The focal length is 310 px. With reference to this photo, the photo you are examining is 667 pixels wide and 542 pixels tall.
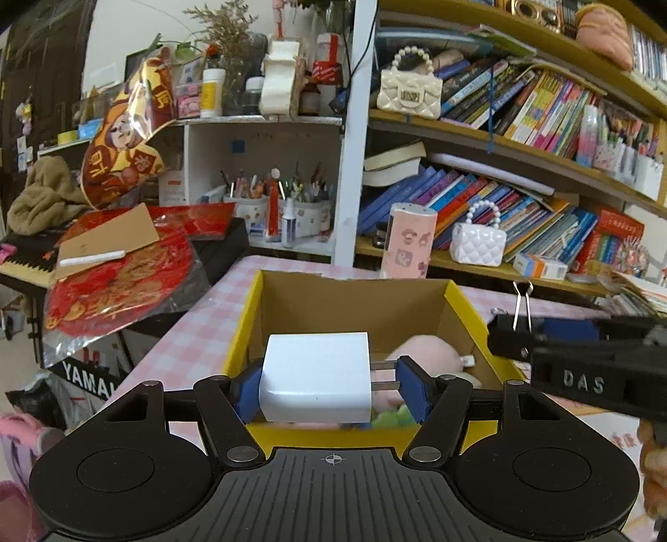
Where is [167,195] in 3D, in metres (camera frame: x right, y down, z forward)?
(-0.455, -0.249, 0.731)

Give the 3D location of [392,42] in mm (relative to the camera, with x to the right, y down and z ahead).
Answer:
(113, -479, 465)

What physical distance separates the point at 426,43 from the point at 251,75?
42.0cm

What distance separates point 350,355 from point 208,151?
78.6 cm

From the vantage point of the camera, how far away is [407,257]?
50.8 cm

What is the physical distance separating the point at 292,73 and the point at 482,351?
0.51 meters

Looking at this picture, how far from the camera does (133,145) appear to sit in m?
0.56

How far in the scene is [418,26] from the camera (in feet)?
1.62

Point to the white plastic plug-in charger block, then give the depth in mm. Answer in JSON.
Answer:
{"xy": [315, 377], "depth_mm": 125}

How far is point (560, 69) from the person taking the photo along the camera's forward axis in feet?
1.41

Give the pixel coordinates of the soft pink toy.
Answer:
(421, 358)

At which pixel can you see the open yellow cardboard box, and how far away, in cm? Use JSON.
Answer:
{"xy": [462, 306], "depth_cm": 32.7}

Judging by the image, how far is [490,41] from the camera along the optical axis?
40.7cm

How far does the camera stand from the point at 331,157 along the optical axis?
2.679 ft

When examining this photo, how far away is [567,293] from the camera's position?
639mm

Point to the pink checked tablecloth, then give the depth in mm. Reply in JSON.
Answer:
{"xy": [196, 333], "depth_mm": 407}

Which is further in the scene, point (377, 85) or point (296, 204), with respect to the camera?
point (296, 204)

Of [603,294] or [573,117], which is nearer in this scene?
[573,117]

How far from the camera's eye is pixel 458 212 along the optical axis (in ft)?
2.07

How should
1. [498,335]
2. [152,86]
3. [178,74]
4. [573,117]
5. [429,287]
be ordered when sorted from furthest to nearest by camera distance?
[178,74]
[152,86]
[573,117]
[429,287]
[498,335]

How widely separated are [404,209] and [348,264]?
0.641 feet
